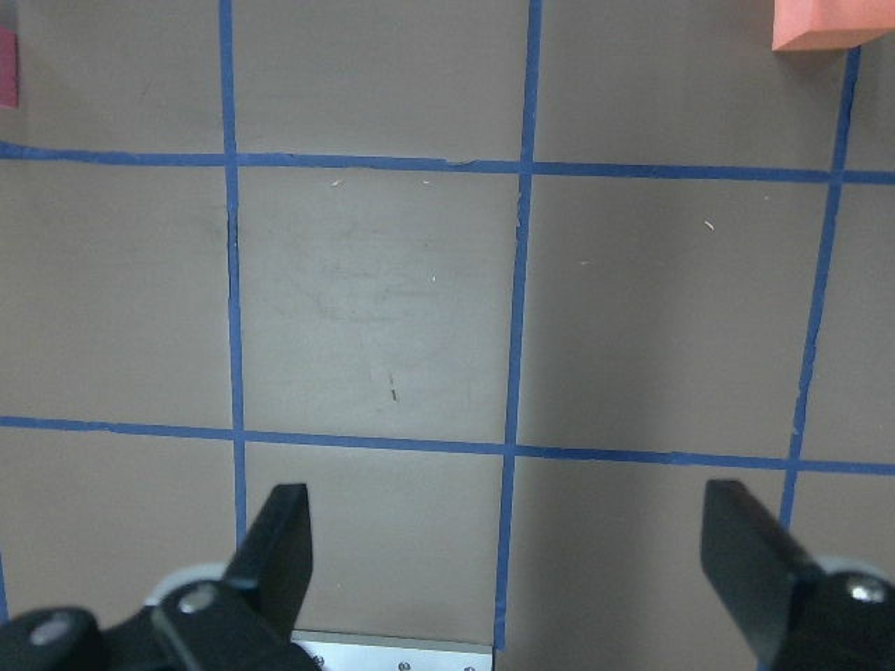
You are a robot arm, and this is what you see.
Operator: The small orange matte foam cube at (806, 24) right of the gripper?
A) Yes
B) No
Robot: A)
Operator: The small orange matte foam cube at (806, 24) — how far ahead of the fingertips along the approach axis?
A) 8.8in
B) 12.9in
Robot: B)
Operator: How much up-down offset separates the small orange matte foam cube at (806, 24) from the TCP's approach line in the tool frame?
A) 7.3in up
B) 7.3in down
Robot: A)
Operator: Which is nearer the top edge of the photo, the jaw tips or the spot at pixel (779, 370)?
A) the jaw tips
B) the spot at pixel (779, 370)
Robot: B)
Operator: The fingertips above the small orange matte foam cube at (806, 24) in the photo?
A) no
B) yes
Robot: A)
